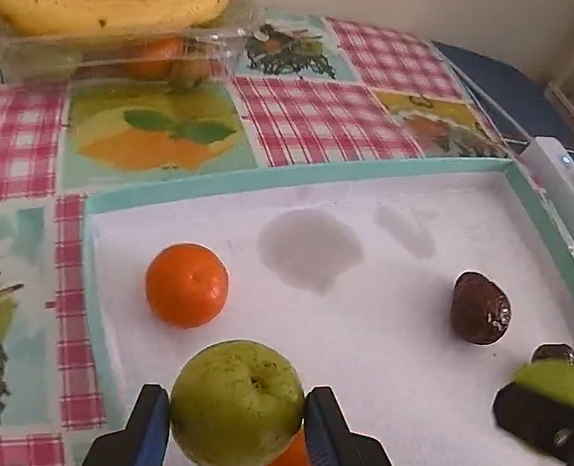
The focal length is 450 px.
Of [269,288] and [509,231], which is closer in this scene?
[269,288]

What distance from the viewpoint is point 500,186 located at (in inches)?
12.23

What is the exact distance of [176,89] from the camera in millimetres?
298

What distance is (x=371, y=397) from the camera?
19.9 centimetres

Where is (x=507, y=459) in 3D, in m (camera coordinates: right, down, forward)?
(0.124, 0.117, 0.199)

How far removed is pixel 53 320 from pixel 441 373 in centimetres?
19.5

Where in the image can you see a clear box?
(108,47)

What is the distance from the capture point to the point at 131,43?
24.8cm

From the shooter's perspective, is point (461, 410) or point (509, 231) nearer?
point (461, 410)

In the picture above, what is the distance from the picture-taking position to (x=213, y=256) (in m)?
0.187

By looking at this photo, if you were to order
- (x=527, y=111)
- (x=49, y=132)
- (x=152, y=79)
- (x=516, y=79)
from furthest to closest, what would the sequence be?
(x=516, y=79) → (x=527, y=111) → (x=152, y=79) → (x=49, y=132)

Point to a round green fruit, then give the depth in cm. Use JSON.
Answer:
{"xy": [235, 404], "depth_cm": 9.9}

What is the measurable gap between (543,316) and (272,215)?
7.65 inches

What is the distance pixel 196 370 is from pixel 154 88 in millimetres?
241

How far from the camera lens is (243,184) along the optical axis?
0.733 feet

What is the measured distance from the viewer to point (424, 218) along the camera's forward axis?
0.277 meters

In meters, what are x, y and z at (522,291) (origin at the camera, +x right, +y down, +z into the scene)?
(0.160, 0.035, 0.270)

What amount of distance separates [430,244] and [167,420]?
8.04 inches

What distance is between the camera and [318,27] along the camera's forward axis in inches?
16.22

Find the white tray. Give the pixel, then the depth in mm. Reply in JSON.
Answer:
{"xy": [428, 204], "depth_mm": 286}
